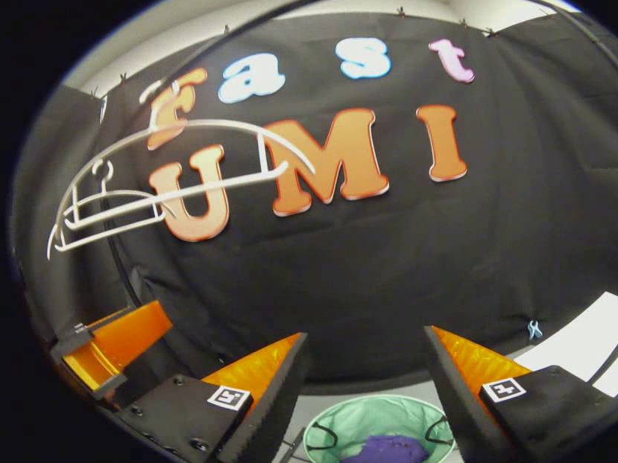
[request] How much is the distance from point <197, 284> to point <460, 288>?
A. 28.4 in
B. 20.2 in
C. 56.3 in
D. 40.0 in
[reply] D.
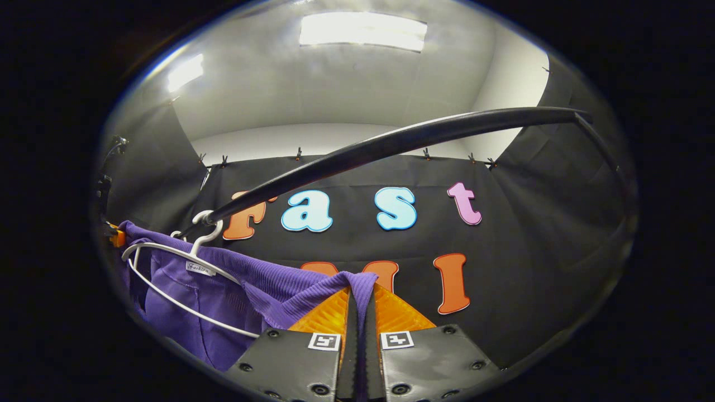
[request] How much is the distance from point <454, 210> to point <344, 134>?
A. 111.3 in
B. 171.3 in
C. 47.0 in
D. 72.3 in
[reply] D.
